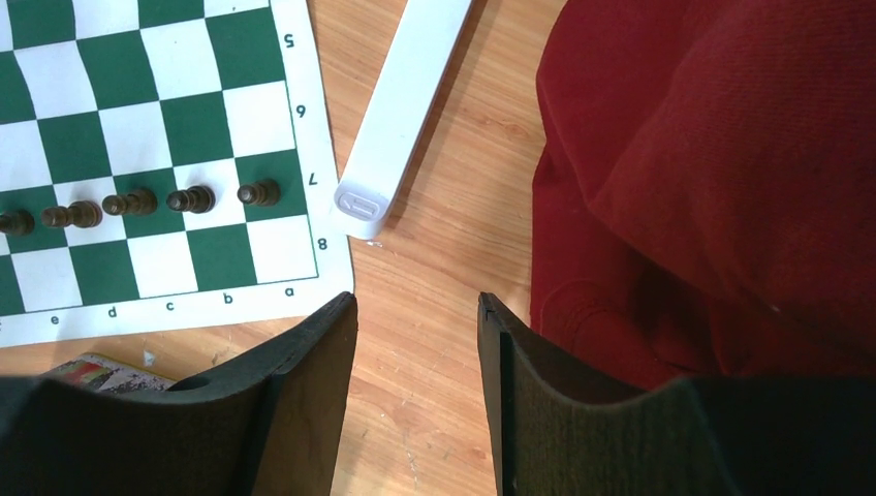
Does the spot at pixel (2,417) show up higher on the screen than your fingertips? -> no
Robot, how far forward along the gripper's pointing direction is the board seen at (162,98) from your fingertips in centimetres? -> 13.9 cm
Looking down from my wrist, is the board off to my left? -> yes
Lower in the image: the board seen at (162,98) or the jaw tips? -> the jaw tips
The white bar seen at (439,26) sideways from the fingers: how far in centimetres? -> right by 0.8 cm
